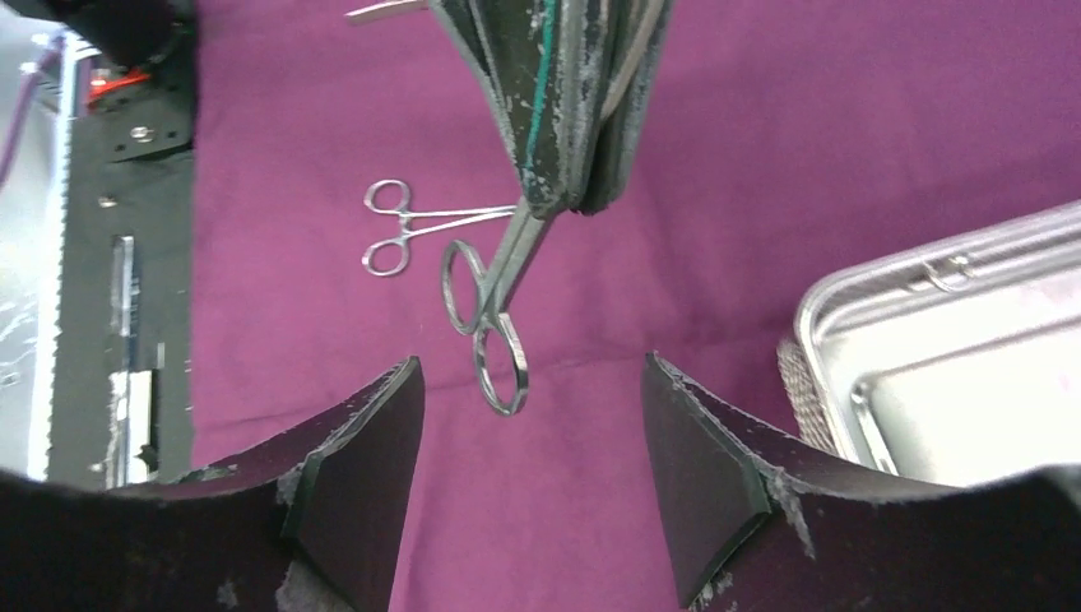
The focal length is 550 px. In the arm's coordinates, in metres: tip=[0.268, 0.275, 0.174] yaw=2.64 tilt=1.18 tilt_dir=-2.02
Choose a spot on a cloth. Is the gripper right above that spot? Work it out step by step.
Cloth: pixel (864, 124)
Where the gripper would land: (569, 420)
Error right in the image ≈ 0.179 m
Error up in the image ≈ 0.170 m
Image right, in the arm's axes = (cos(yaw), sin(yaw)) = (cos(2.64), sin(2.64)) = (-0.877, 0.481)
Image up, in the arm's axes = (-sin(yaw), cos(yaw)) = (-0.481, -0.877)
Move = error right · image right + error up · image up = 0.179 · (-0.877, 0.481) + 0.170 · (-0.481, -0.877) = (-0.239, -0.063) m
Goal = tip + move = (0.268, 0.275) + (-0.239, -0.063) = (0.029, 0.212) m
Distance to move = √((-0.239)² + (-0.063)²) = 0.247 m
Lined up (within 0.02 m)? 0.247 ≥ 0.02, so no
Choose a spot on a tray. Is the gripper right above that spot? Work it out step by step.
Tray: pixel (940, 328)
Where the gripper would land: (569, 420)
Error right in the image ≈ 0.194 m
Error up in the image ≈ 0.044 m
Image right, in the arm's axes = (cos(yaw), sin(yaw)) = (cos(2.64), sin(2.64)) = (-0.877, 0.481)
Image up, in the arm's axes = (-sin(yaw), cos(yaw)) = (-0.481, -0.877)
Move = error right · image right + error up · image up = 0.194 · (-0.877, 0.481) + 0.044 · (-0.481, -0.877) = (-0.191, 0.055) m
Goal = tip + move = (0.268, 0.275) + (-0.191, 0.055) = (0.077, 0.330) m
Distance to move = √((-0.191)² + 0.055²) = 0.199 m
Lined up (within 0.02 m)? 0.199 ≥ 0.02, so no
